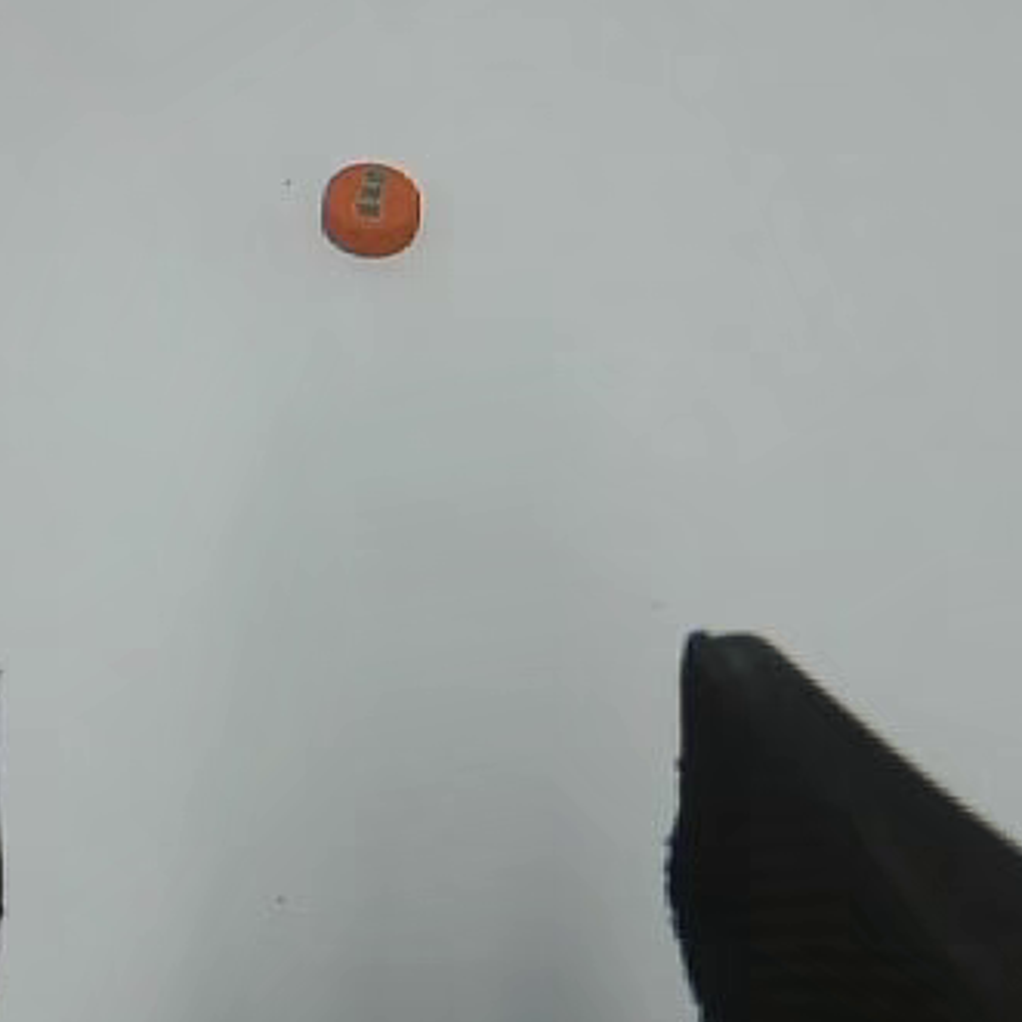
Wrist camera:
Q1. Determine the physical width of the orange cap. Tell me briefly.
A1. The orange cap is approximately 1.1 inches in width.

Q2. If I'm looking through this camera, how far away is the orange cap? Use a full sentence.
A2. From the look of it, the orange cap is 17.4 inches from the camera.

